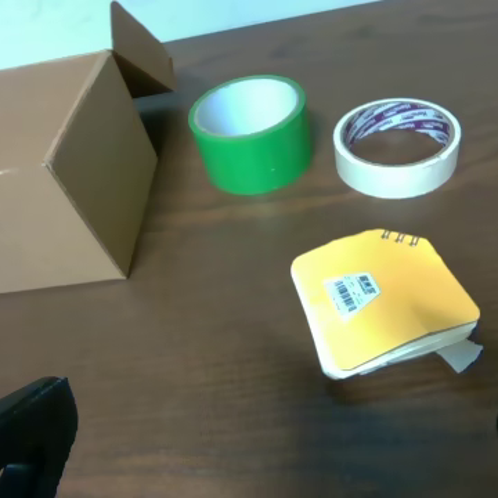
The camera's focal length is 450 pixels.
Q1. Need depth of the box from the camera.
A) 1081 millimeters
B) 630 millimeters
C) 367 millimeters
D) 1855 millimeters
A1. C) 367 millimeters

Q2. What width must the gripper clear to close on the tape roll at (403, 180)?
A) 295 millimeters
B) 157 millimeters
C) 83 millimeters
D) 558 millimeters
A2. C) 83 millimeters

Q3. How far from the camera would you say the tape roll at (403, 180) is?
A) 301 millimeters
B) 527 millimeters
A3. A) 301 millimeters

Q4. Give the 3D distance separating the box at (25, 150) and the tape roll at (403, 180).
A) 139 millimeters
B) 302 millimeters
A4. B) 302 millimeters

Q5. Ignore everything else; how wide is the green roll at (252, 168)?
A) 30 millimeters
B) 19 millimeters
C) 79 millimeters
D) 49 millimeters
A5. C) 79 millimeters

